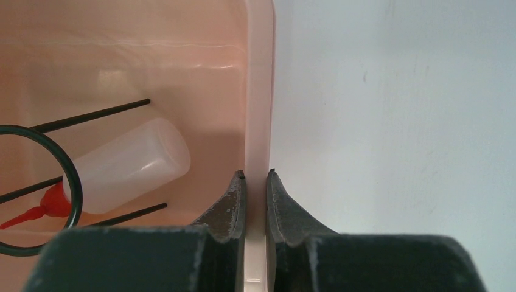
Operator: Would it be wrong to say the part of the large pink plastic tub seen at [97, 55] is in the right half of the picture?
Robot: Yes
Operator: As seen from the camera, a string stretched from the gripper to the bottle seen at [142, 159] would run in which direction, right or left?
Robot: Left
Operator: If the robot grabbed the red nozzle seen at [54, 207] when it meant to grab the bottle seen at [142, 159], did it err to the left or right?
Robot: Left
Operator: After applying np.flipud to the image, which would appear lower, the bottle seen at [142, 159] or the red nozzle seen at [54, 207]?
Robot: The bottle
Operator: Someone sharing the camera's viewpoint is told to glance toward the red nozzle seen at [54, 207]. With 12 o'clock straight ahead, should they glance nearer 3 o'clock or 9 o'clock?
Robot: 9 o'clock
